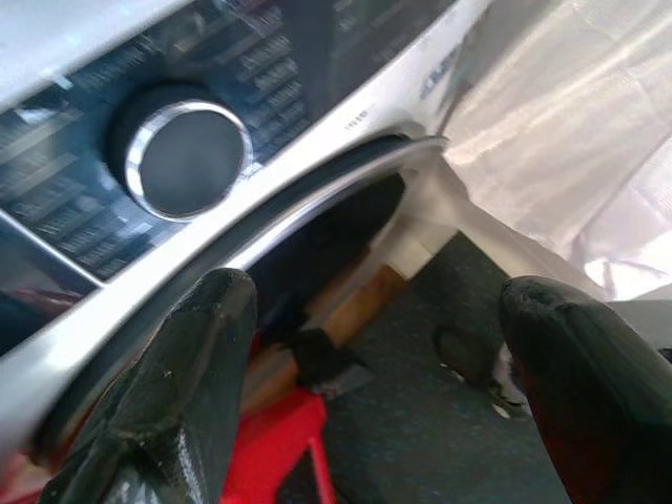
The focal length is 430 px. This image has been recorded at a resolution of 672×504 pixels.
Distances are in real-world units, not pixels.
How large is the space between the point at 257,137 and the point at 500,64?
0.31 m

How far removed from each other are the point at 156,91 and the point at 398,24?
0.14 metres

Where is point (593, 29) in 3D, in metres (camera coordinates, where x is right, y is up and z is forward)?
(0.202, 0.175, 0.335)

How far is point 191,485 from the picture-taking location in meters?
0.06

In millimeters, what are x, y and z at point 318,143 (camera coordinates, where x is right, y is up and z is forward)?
(-11, 61, 240)

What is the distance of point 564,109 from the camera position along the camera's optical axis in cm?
38.2

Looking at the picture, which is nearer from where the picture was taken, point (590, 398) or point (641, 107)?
point (590, 398)

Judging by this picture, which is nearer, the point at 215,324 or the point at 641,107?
the point at 215,324

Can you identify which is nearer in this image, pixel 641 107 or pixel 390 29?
pixel 390 29

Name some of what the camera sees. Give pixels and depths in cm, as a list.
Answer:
- dial (189, 158): 16.1 cm

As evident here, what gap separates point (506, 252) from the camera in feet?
2.62

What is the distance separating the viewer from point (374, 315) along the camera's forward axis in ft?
2.61

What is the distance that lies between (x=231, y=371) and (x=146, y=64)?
113 millimetres

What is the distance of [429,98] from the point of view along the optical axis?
1.045ft

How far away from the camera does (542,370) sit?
0.08 m

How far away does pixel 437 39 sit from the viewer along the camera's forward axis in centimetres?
27.0

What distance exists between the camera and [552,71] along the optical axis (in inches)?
14.69

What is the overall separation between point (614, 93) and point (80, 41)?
383 mm
